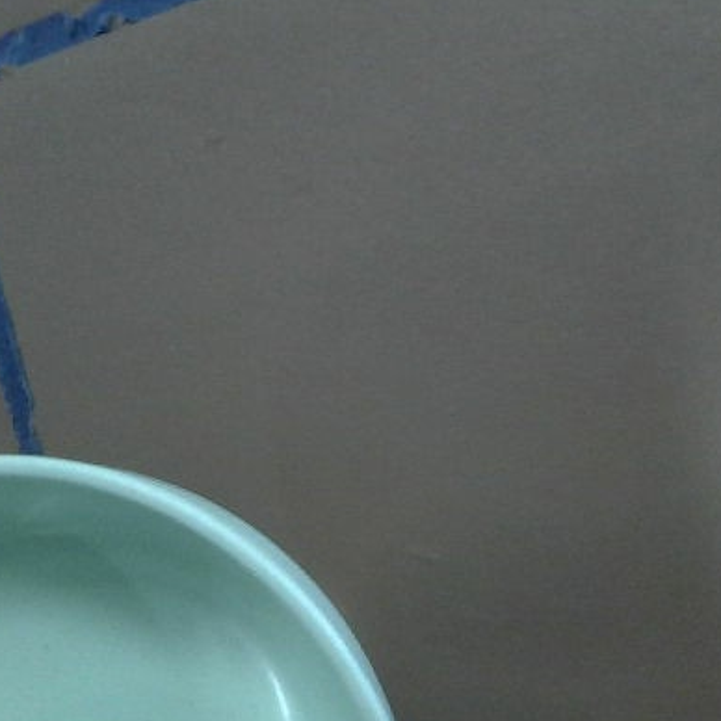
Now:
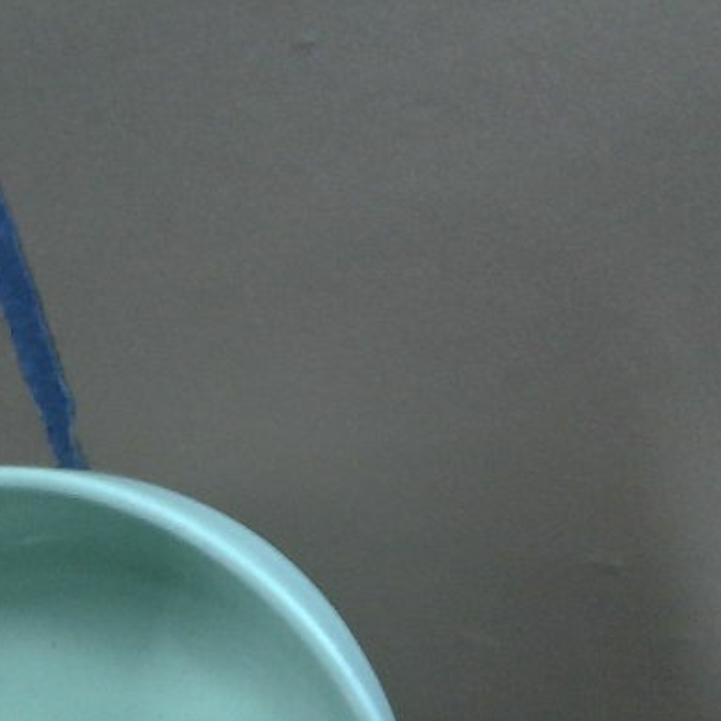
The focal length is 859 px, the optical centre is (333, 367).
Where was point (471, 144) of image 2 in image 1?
[338, 221]
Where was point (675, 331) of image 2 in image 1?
[485, 376]
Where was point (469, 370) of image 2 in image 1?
[330, 396]
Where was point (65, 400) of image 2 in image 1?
[27, 398]
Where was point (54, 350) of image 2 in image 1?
[20, 359]
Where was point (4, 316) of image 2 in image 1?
out of view
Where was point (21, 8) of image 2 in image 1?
[7, 94]
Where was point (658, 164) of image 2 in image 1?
[478, 247]
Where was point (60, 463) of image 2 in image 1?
[28, 449]
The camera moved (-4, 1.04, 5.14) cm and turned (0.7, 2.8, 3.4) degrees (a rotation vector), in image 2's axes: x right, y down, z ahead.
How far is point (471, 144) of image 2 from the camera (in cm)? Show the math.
Match in image 1: (338, 221)
Lens distortion: small
Corrected for the turn = (338, 221) rotated by (-0.7, -2.8, -3.4) degrees = (288, 233)
Disparity in x = 288 - 471 = -183 px
Pixels from centre = 288 - 333 = -45 px
Depth = (focal length * move right - pixels from centre * move ahead) / disparity = (859 * (-4) - (-45) * 5.14) / (-183) = (-3436 - (-231.3)) / (-183) = -3204.7 / (-183) = 17.5 cm
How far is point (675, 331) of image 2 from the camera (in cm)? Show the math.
Match in image 1: (485, 376)
Lens distortion: small
Corrected for the turn = (485, 376) rotated by (-0.7, -2.8, -3.4) degrees = (443, 379)
Disparity in x = 443 - 675 = -232 px
Pixels from centre = 443 - 333 = 110 px
Depth = (focal length * move right - pixels from centre * move ahead) / disparity = (859 * (-4) - 110 * 5.14) / (-232) = (-3436 - 565.4) / (-232) = -4001.4 / (-232) = 17.2 cm
